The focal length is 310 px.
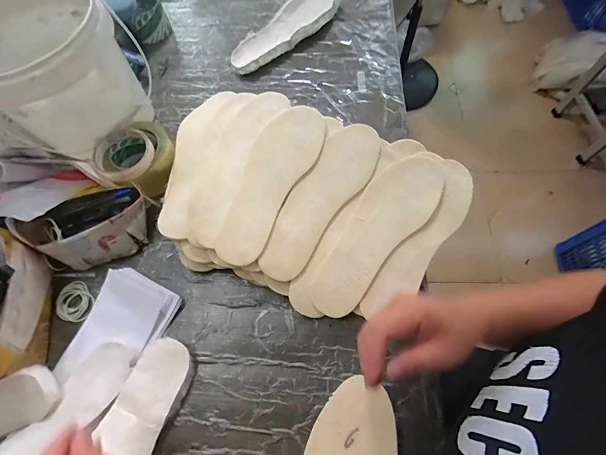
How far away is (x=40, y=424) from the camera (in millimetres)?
369

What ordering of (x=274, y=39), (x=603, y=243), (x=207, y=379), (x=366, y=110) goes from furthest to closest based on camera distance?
1. (x=603, y=243)
2. (x=274, y=39)
3. (x=366, y=110)
4. (x=207, y=379)

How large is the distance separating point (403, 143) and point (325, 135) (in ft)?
0.413

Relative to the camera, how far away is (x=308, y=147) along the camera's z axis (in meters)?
0.463

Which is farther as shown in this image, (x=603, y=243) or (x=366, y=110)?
(x=603, y=243)

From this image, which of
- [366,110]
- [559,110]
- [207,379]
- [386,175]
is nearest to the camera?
[207,379]

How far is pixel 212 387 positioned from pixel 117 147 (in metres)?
0.390

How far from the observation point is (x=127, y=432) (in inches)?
14.22

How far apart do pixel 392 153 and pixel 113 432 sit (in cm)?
51.7

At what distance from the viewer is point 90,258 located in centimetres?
44.7

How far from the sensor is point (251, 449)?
36.4 cm

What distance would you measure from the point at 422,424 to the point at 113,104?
60.1cm

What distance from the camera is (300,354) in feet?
1.318

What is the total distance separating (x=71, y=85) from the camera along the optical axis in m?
0.408

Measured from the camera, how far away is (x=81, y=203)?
46.3 cm

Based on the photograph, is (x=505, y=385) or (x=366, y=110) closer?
(x=505, y=385)

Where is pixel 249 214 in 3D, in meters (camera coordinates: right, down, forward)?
(-0.072, -0.018, 0.423)

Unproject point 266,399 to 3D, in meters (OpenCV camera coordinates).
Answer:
(-0.045, 0.212, 0.384)

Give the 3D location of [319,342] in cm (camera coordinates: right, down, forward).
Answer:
(2.2, 14.9, 40.6)

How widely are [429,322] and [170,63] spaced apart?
67.2 centimetres

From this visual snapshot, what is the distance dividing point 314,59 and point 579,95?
1.427 m

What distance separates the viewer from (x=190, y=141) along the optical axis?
49.7 centimetres

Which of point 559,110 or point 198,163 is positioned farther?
point 559,110
